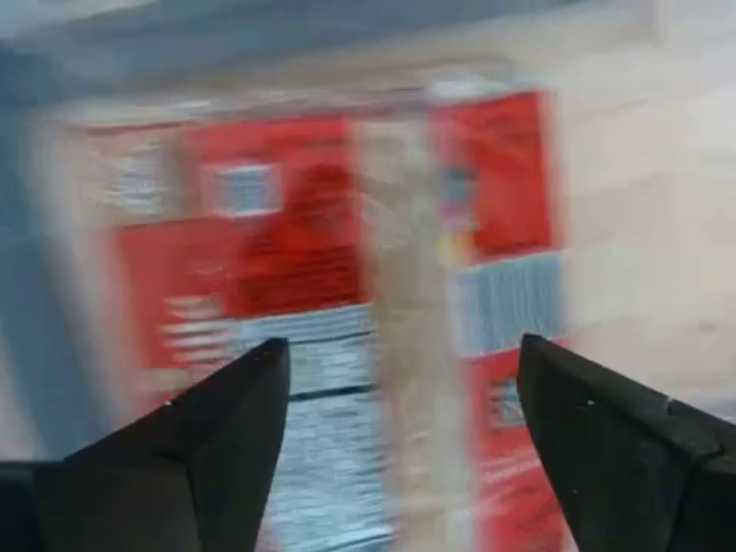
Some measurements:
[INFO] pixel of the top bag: (328, 276)
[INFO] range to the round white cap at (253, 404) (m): Round white cap not visible.
